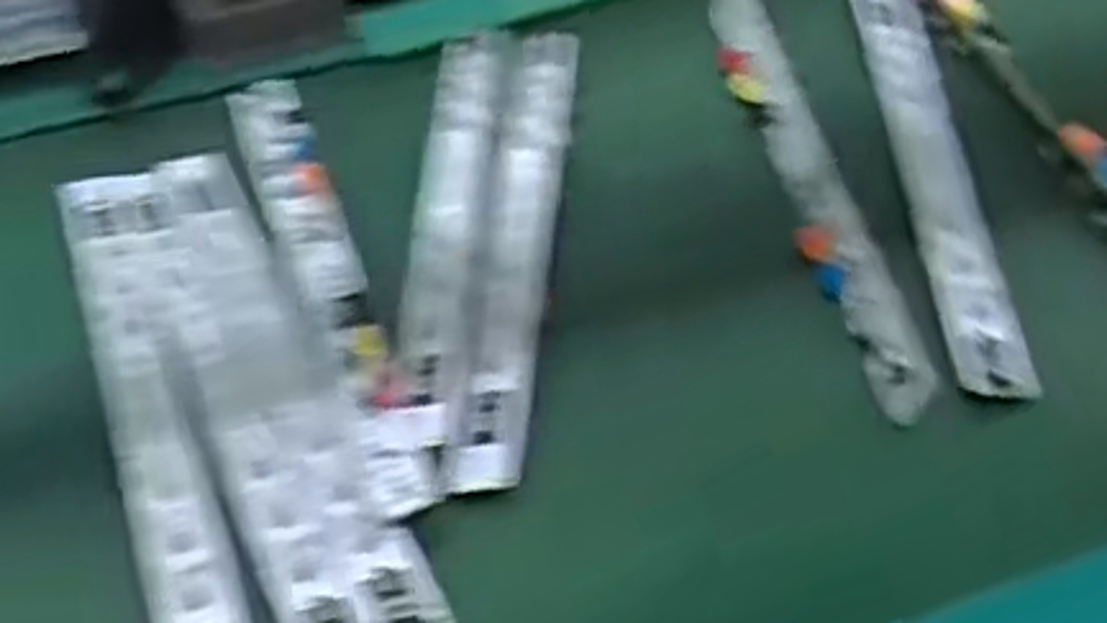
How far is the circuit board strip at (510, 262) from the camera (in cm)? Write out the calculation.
Opposite edges: (554, 33), (481, 493)
True size ~ 19.1 cm
Size in the image = sqrt((554 - 481)**2 + (493 - 33)**2) = 466 px
Focal length ~ 1450 px
Distance = focal length * true size / size in the image = 1450 * 19.1 / 466 = 59.4 cm
